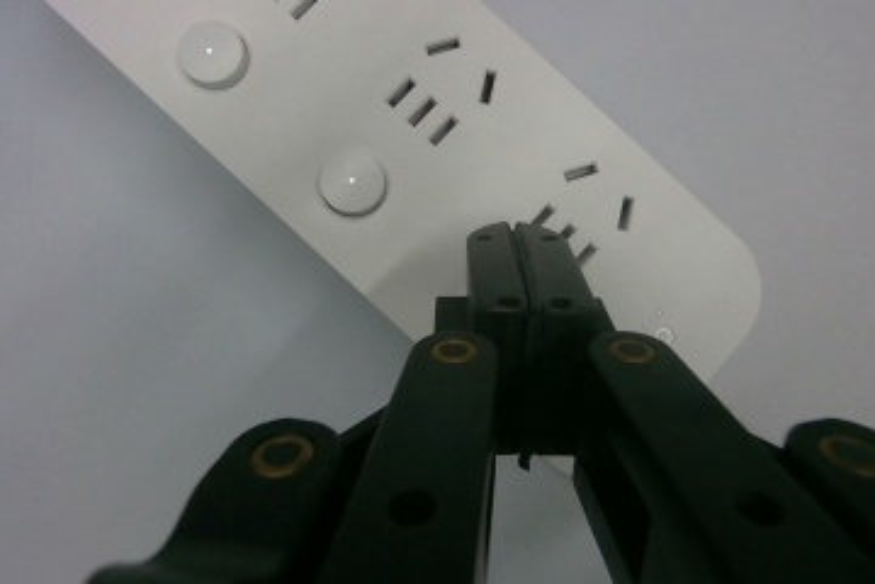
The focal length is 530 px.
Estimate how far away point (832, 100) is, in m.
0.15
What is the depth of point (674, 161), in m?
0.15
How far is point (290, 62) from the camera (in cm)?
11.7
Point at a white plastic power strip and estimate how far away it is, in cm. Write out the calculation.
Location: (380, 110)
Edges: (322, 252), (518, 36)
Size in the image = √((518 − 322)² + (252 − 36)²) = 292 px
Real size ≈ 6.6 cm
Depth = focal length × real size ÷ size in the image = 530 × 6.6 ÷ 292 = 12.0 cm
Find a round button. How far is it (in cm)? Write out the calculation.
Location: (212, 49)
Edges: (178, 55), (246, 55)
Size in the image = 246 − 178 = 68 px
Real size ≈ 1.5 cm
Depth = focal length × real size ÷ size in the image = 530 × 1.5 ÷ 68 = 11.7 cm
